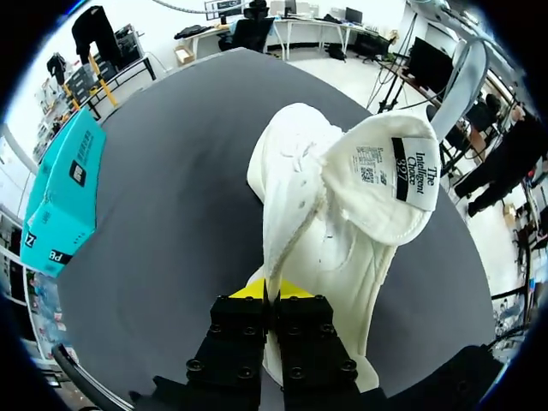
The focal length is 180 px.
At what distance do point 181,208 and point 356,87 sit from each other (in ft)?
8.214

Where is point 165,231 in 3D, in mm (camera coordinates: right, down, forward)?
(-164, 33, 242)

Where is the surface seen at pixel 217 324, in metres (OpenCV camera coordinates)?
(-0.026, 0.055, 0.072)

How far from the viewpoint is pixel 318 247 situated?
0.532ft

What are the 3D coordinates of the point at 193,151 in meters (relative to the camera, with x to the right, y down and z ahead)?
(-0.148, -0.111, 0.306)

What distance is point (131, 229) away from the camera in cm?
24.4

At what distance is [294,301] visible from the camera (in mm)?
86

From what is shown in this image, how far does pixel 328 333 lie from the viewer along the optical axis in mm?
66

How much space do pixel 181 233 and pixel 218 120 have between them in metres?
0.247

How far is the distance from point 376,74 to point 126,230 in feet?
12.069

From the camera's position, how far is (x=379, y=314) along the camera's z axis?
18.4cm

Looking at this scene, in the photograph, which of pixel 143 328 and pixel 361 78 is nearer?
pixel 143 328

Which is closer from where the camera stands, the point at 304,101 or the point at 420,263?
the point at 420,263

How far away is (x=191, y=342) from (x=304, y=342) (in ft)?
0.680

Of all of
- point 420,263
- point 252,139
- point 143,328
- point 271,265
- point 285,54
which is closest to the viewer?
point 271,265

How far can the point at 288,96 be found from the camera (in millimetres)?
372

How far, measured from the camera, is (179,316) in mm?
192

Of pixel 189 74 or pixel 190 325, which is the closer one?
pixel 190 325

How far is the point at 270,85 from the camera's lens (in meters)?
0.400

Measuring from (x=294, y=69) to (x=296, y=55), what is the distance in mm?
2908

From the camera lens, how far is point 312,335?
66mm

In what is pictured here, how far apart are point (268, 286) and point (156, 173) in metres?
0.309

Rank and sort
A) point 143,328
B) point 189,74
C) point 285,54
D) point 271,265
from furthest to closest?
point 285,54
point 189,74
point 143,328
point 271,265
